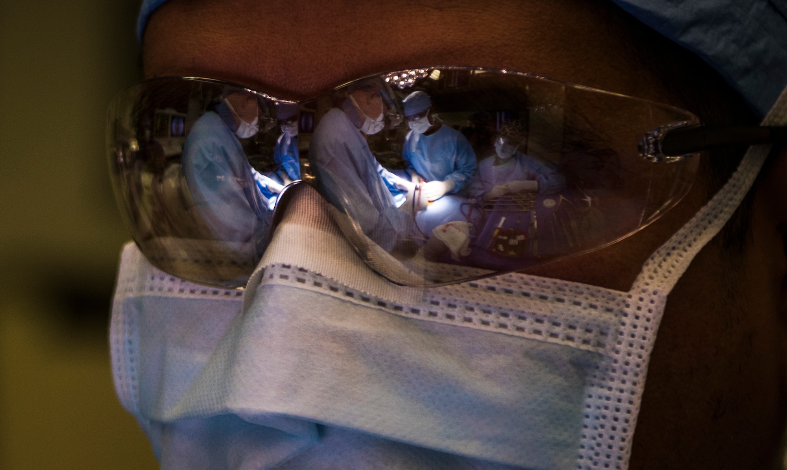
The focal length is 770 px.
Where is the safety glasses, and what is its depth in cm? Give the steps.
Position in the image: (399, 170)
Endpoints: (111, 175), (768, 137)
Size in pixels = √((768 - 111)² + (175 - 137)²) = 658 px
True size ≈ 15.5 cm
Distance = focal length × true size / size in pixels = 770 × 15.5 / 658 = 18.1 cm
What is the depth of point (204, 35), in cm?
20.4
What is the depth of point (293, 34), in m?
0.192
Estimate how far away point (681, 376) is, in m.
0.188
